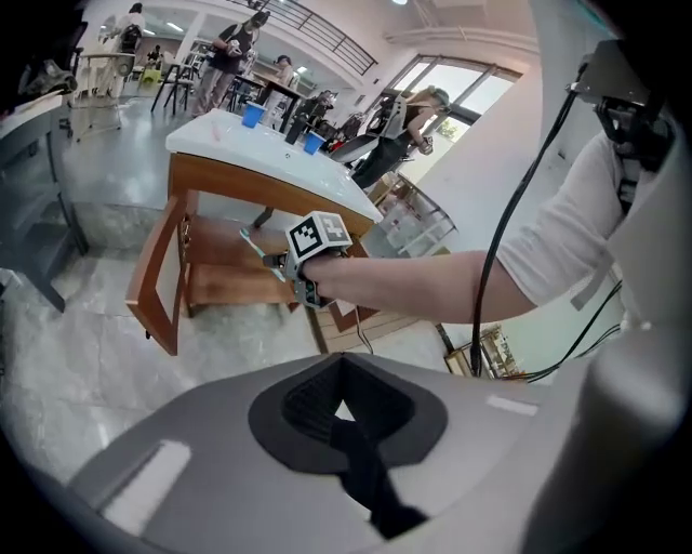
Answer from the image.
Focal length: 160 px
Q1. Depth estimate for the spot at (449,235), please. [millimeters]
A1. Somewhere near 2002 mm.

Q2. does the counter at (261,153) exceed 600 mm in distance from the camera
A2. No.

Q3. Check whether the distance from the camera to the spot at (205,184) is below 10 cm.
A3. No.

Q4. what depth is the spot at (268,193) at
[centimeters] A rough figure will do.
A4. Roughly 32 cm from the viewpoint.

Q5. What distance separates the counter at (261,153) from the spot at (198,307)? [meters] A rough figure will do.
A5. Roughly 0.78 m.

